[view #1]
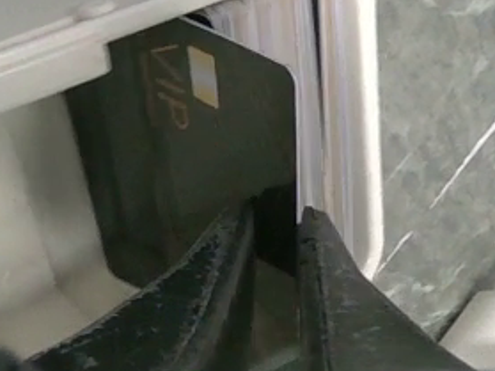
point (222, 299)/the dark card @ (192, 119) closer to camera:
Point (222, 299).
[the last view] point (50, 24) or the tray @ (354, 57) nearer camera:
Point (50, 24).
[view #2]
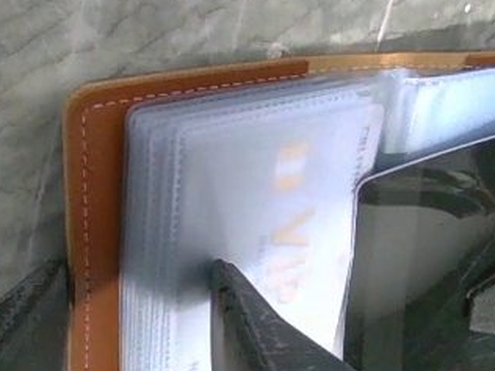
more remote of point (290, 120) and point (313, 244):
Point (313, 244).
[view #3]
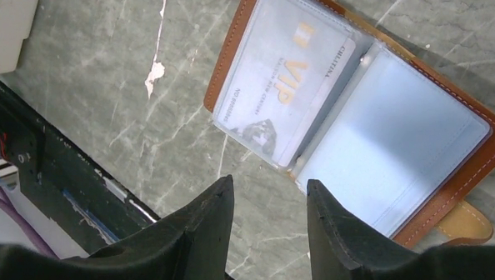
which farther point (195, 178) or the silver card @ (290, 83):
Point (195, 178).
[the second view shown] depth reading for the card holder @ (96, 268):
15 cm.
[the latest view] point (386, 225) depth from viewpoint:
18 cm.
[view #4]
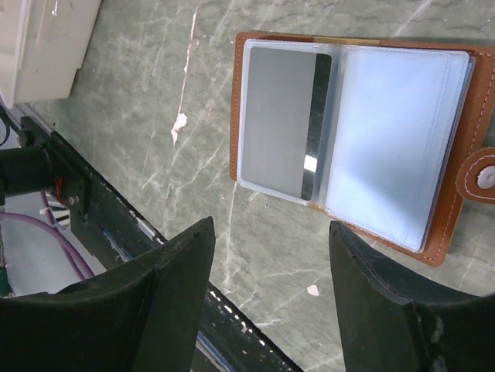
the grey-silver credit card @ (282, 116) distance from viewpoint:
20 cm.
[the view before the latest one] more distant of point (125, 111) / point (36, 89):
Point (36, 89).
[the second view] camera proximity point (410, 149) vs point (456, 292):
Point (410, 149).
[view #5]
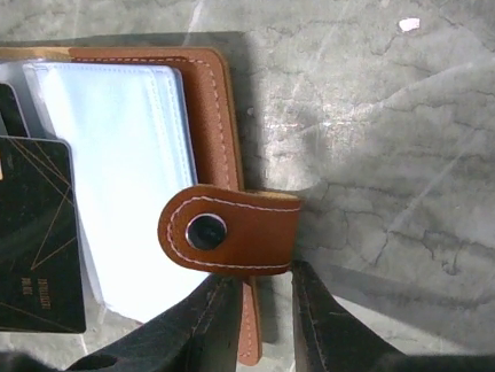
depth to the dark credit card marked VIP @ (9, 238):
19 cm.
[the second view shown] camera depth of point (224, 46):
14 cm.
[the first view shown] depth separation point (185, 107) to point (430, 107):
14 cm.
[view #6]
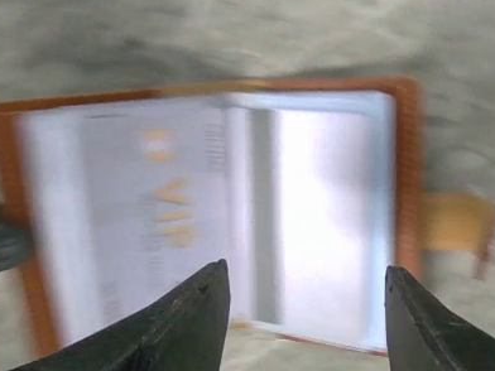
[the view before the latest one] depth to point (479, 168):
11 cm.
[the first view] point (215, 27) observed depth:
16 cm.
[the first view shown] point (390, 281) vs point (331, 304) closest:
Point (331, 304).
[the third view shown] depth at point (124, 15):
29 cm.
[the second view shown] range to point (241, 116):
14 cm.
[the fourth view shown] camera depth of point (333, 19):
18 cm.
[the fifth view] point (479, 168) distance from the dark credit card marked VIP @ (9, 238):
16 cm.
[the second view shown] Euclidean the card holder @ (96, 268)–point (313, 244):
5 cm.
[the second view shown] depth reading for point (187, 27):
14 cm.
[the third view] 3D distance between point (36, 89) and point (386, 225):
38 cm.
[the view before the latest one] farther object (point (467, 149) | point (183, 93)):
Point (183, 93).
